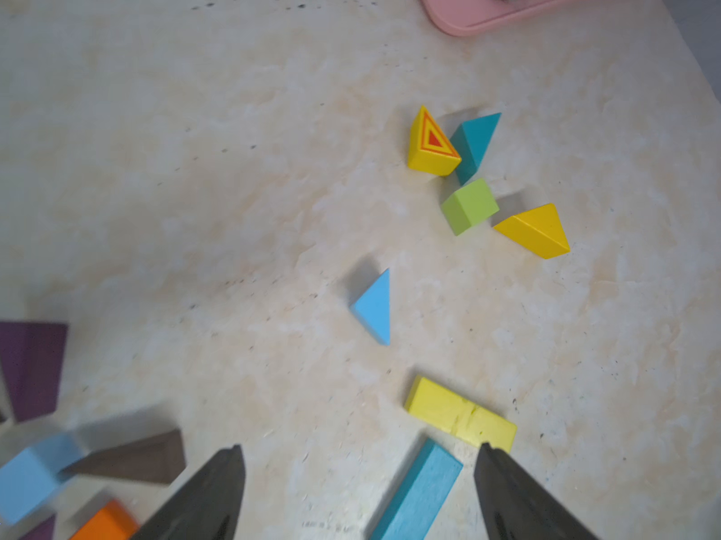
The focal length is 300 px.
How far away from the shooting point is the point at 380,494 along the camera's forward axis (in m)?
0.225

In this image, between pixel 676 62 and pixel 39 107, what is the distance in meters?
0.604

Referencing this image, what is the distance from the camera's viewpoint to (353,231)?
25.4cm

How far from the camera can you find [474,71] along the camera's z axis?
0.300m

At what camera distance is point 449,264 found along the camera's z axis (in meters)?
0.265

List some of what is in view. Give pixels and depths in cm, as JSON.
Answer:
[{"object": "green cube", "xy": [469, 206], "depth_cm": 24.5}]

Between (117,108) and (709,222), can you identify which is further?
(709,222)

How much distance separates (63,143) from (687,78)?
1.972ft

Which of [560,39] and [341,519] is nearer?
[341,519]

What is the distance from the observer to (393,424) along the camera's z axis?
23.5cm

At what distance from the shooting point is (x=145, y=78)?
0.242 metres

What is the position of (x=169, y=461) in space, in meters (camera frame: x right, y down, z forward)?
(-0.120, 0.113, 0.181)

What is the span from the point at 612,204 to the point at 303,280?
0.307 metres

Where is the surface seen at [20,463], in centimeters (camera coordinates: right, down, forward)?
(-19.8, 10.5, 16.4)

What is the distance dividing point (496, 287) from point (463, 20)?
237 millimetres

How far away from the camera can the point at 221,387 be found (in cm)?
21.6

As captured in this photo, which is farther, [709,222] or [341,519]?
[709,222]

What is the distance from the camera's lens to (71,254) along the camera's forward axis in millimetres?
212
